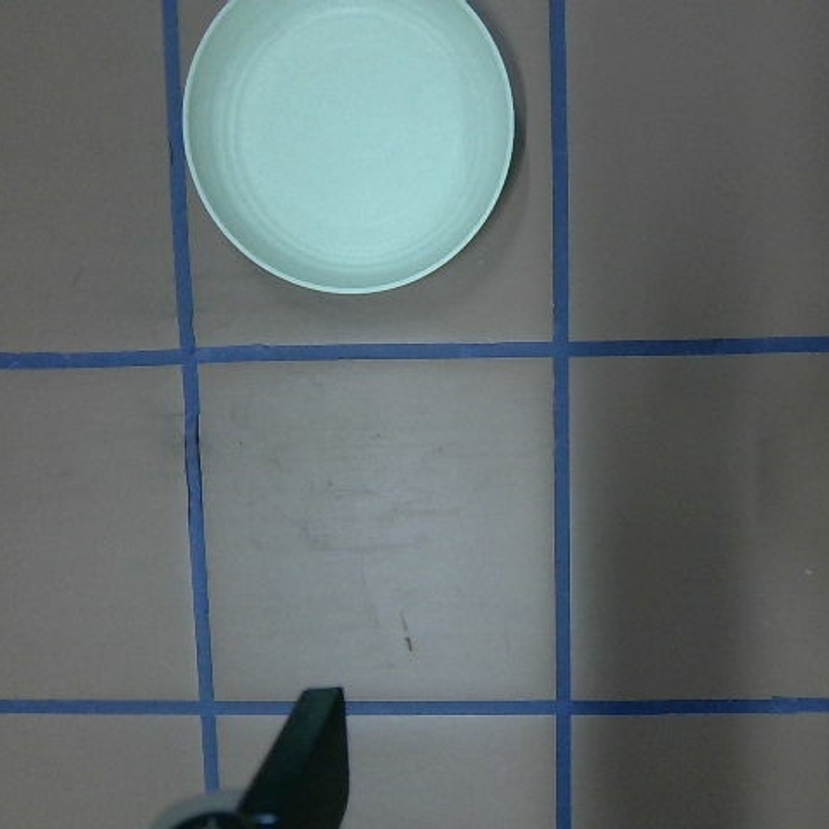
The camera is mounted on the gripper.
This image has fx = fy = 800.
In gripper coordinates, the offset from the fingertips to the plate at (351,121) is 4.7in to the left, 8.1in up and 14.2in forward.
